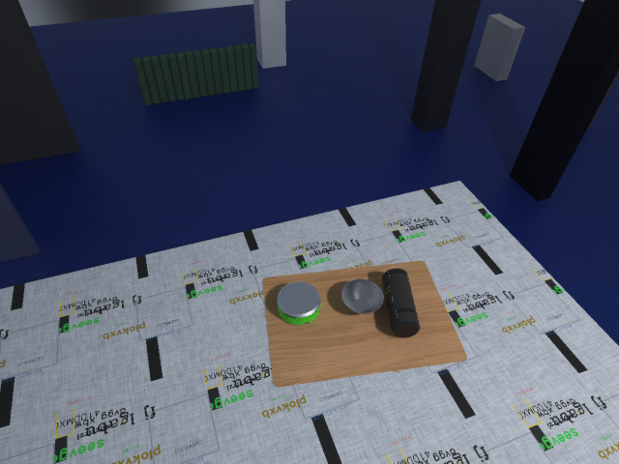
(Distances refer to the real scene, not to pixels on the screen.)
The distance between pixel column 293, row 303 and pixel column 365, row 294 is 15 centimetres.
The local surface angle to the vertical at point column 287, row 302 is 90 degrees.
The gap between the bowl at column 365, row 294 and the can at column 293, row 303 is 4 centimetres.
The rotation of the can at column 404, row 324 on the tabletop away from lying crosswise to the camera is 88 degrees.
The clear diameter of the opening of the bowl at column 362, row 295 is 8 centimetres.
